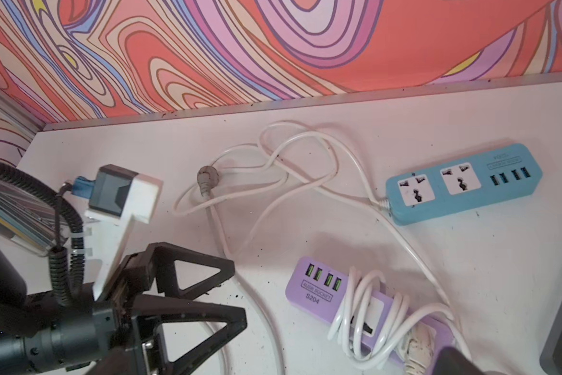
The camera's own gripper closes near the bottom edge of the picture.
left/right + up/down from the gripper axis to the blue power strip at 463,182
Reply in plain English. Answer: Go 8.4 in to the right and 3.1 in down.
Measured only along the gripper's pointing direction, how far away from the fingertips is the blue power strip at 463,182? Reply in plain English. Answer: The blue power strip at 463,182 is 10.9 in ahead.
